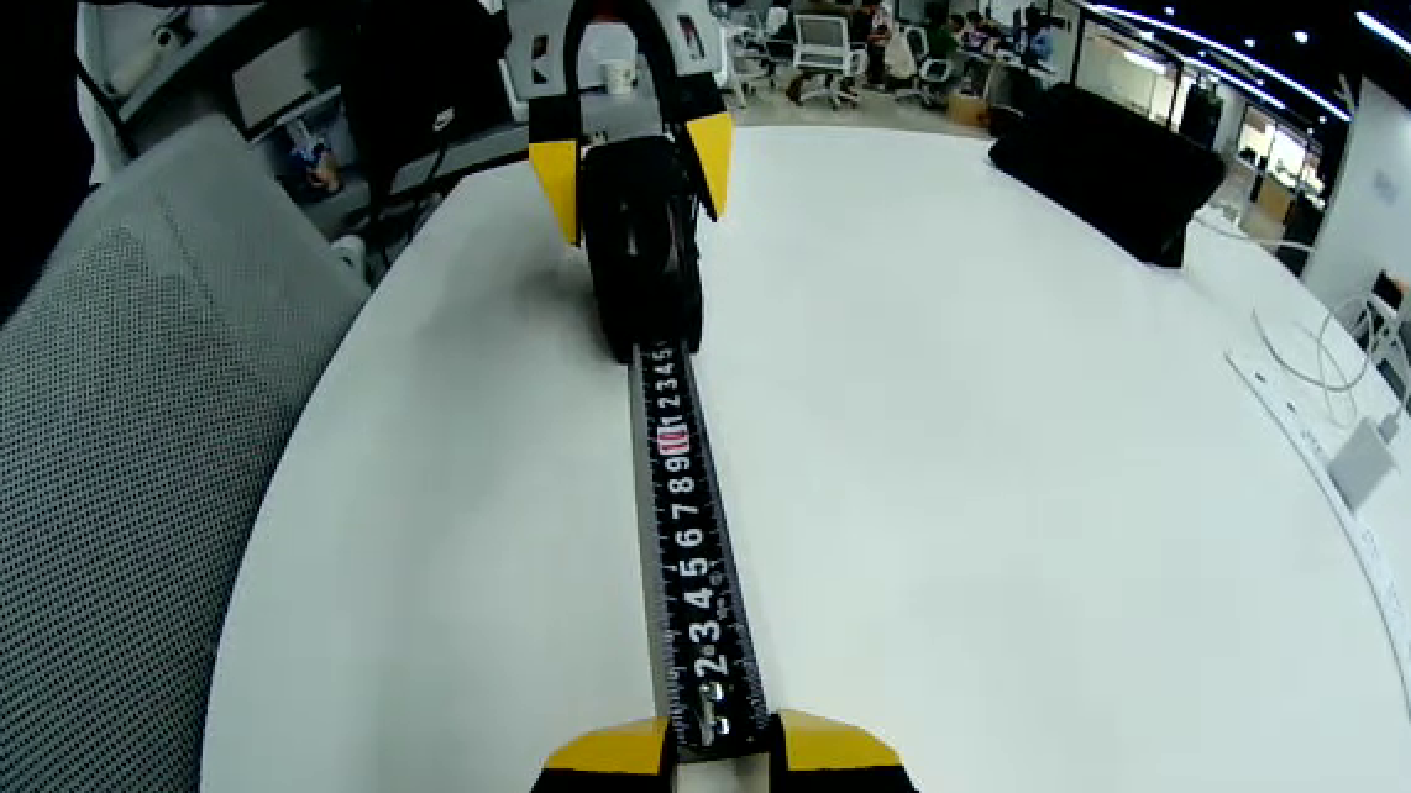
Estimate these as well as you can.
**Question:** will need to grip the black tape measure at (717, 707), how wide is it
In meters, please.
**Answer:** I'd estimate 0.025 meters.

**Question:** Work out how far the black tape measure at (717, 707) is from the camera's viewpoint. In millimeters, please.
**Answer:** Looks like 121 millimeters.

